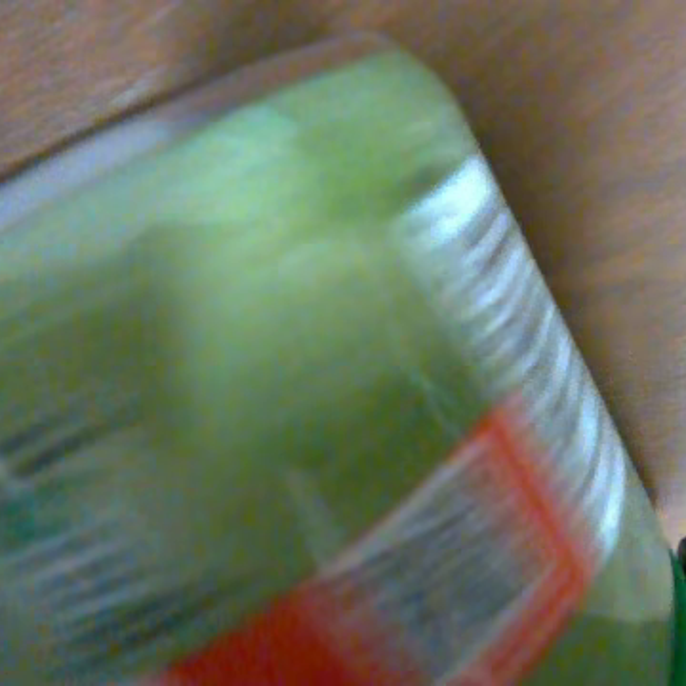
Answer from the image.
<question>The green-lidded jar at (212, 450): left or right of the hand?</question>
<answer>left</answer>
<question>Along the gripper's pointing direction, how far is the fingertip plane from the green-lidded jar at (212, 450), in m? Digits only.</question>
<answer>0.008</answer>
